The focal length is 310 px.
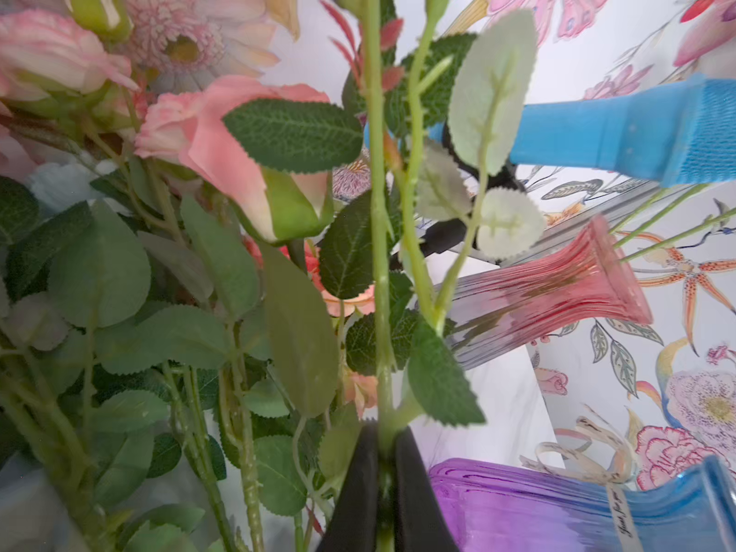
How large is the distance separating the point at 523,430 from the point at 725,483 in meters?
0.344

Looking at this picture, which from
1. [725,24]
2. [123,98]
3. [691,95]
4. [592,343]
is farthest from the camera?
[592,343]

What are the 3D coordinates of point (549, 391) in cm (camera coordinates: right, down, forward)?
(36.9, 21.8, 60.8)

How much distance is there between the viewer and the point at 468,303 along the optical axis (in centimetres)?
32.9

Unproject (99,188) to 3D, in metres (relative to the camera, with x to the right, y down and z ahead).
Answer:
(-0.125, -0.038, 0.152)

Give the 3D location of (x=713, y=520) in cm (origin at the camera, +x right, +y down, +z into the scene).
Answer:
(17.4, 11.5, 14.7)

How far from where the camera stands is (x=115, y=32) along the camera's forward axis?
177mm

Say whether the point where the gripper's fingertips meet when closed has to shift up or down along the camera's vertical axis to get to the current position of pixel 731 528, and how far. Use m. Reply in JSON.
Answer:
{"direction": "down", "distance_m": 0.066}

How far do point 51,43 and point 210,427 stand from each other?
0.197 m

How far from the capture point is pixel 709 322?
44.9cm

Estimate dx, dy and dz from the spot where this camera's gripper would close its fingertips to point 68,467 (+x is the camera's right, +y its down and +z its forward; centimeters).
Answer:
(-11.4, 1.6, 2.4)

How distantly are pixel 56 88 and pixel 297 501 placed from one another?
0.744 ft

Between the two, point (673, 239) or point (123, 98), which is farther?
point (673, 239)

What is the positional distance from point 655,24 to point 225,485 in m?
0.463

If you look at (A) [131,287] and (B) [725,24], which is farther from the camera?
(B) [725,24]

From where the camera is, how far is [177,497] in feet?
0.547

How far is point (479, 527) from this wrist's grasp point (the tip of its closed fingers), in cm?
20.3

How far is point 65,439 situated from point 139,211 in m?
0.093

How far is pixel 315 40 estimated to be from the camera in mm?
220

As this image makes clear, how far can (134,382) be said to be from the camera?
0.487 ft

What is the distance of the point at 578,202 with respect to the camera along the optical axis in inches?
20.44

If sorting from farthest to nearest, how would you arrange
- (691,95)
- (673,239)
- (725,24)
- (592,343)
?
(592,343) > (673,239) > (725,24) > (691,95)

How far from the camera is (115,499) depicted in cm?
13.8

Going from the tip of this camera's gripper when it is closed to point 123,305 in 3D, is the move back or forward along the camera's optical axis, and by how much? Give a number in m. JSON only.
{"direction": "forward", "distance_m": 0.044}

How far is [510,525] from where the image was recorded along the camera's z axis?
0.220 meters

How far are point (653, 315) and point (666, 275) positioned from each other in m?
0.066
